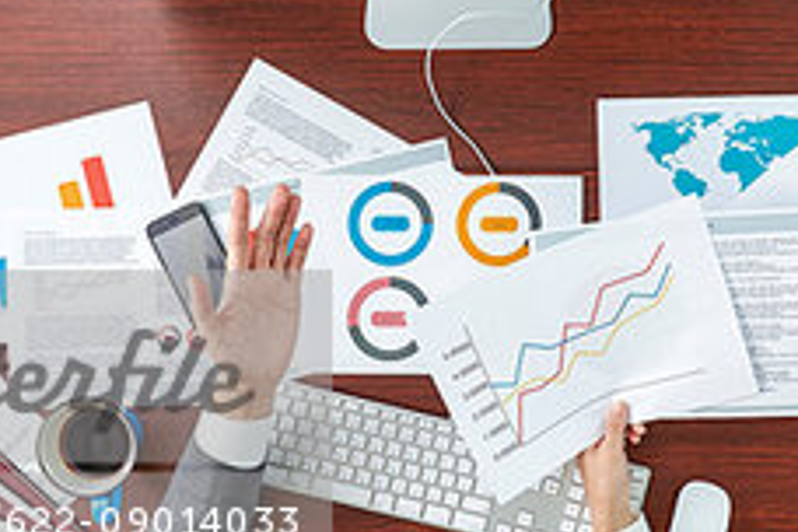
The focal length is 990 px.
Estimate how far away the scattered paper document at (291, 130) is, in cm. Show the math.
Edges: (176, 198), (407, 143)
Physical size across the view: about 24.0 cm
Size in the image = sqrt((407 - 176)^2 + (198 - 143)^2) = 237 px
Distance = focal length * physical size / size in the image = 990 * 24.0 / 237 = 100.3 cm
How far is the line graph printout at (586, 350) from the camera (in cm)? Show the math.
Edges: (445, 408), (728, 286)
Physical size across the view: about 29.4 cm
Size in the image = sqrt((728 - 445)^2 + (408 - 286)^2) = 308 px
Distance = focal length * physical size / size in the image = 990 * 29.4 / 308 = 94.5 cm
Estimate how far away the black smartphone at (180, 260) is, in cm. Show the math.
Edges: (170, 210), (216, 303)
Physical size across the view: about 10.4 cm
Size in the image = sqrt((216 - 170)^2 + (303 - 210)^2) = 104 px
Distance = focal length * physical size / size in the image = 990 * 10.4 / 104 = 99.0 cm
